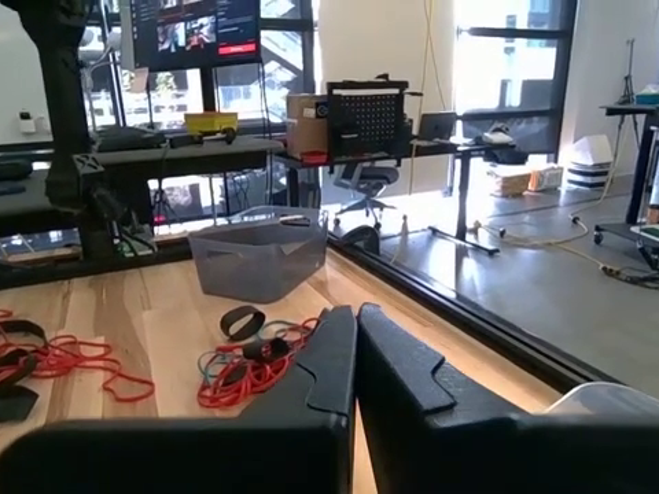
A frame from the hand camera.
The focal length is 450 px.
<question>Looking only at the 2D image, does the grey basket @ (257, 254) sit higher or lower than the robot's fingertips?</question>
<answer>higher</answer>
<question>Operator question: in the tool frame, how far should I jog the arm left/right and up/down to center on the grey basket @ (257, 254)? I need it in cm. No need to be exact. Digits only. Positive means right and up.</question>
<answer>(-8, -14)</answer>
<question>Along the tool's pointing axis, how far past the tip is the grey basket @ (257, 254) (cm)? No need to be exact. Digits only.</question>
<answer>41</answer>
